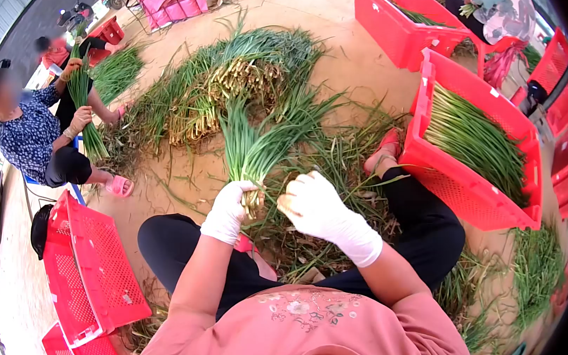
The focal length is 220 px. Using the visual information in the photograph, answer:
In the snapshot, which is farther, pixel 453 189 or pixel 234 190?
pixel 453 189

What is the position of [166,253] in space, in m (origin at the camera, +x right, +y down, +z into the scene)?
(-0.253, 0.168, 0.399)

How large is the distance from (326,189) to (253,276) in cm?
36.1

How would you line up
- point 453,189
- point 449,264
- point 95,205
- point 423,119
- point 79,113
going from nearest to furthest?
point 449,264
point 423,119
point 453,189
point 79,113
point 95,205

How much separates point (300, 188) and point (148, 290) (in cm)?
82.9

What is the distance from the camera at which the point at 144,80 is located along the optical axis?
43.34 inches

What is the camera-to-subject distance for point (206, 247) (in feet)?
1.115

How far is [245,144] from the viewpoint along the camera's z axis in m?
0.524

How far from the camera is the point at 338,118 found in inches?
33.01

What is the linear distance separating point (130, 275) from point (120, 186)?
17.15 inches

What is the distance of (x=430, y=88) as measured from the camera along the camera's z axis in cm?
49.5

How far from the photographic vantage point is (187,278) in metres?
0.315

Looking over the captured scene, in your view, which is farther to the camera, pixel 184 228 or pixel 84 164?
pixel 84 164

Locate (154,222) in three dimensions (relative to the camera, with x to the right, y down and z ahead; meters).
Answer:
(-0.290, 0.104, 0.419)

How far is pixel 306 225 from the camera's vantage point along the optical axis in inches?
12.52

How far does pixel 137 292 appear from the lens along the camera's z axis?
64.7 centimetres

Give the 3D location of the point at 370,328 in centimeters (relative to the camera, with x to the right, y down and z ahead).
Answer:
(11.1, 18.5, 20.3)

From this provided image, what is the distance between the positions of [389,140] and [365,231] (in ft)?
1.663

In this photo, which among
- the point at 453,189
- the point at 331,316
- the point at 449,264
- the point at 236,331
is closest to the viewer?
the point at 236,331

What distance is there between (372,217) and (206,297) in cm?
54.7

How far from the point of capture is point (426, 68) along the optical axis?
51.0 centimetres

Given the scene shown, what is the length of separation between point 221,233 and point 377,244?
0.853 ft

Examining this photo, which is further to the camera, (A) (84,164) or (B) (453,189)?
(A) (84,164)
